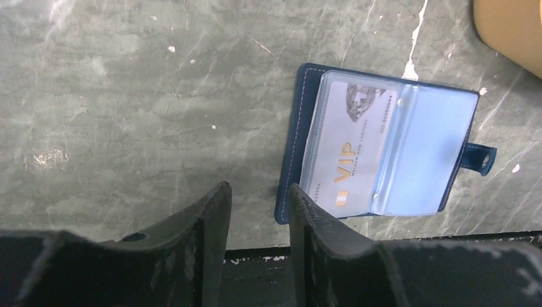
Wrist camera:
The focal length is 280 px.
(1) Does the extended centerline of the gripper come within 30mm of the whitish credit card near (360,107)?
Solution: Nope
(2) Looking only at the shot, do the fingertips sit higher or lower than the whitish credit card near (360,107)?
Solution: Lower
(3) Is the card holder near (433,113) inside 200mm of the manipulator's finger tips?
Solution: Yep
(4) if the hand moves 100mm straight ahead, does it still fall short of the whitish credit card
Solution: Nope
